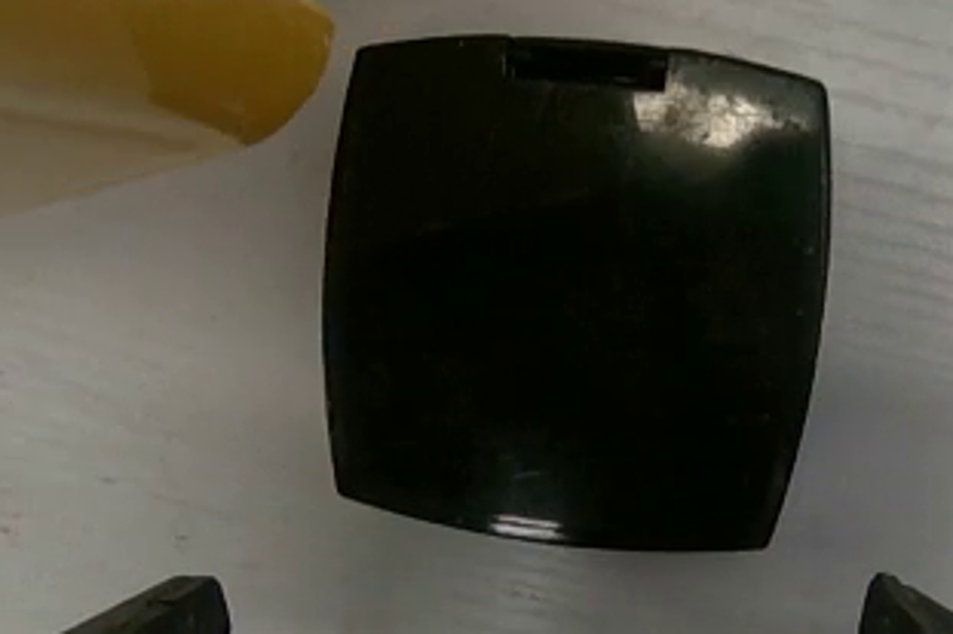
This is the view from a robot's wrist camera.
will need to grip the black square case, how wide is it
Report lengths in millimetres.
66 mm.
